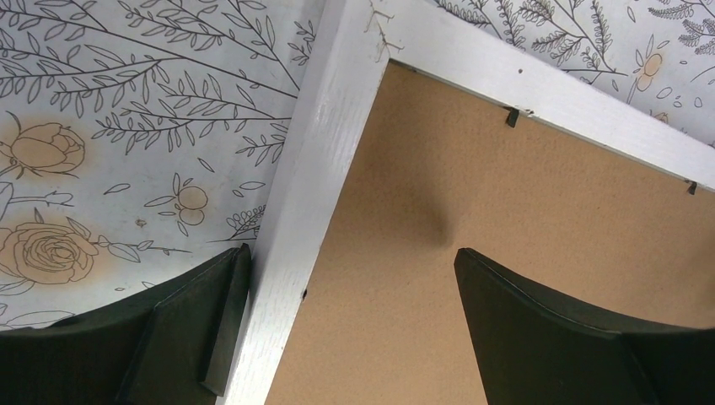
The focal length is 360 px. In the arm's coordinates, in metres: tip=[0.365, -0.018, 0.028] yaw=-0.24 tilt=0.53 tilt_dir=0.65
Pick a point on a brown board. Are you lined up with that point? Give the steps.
Brown board: at (519, 193)
Spot straight below the gripper: (349, 244)
Offset right in the image ≈ 0.083 m
Offset up in the image ≈ 0.012 m
Image right, in the arm's axes = (cos(yaw), sin(yaw)) = (cos(-0.24), sin(-0.24)) = (0.971, -0.238)
Image up, in the arm's axes = (-sin(yaw), cos(yaw)) = (0.238, 0.971)
Move = offset right × image right + offset up × image up = 0.083 × (0.971, -0.238) + 0.012 × (0.238, 0.971) = (0.083, -0.008) m
Target = tip + move = (0.365, -0.018) + (0.083, -0.008) = (0.448, -0.026) m
Distance to move = √(0.083² + (-0.008)²) = 0.083 m
Lined up (within 0.02 m)? 0.083 ≥ 0.02, so no
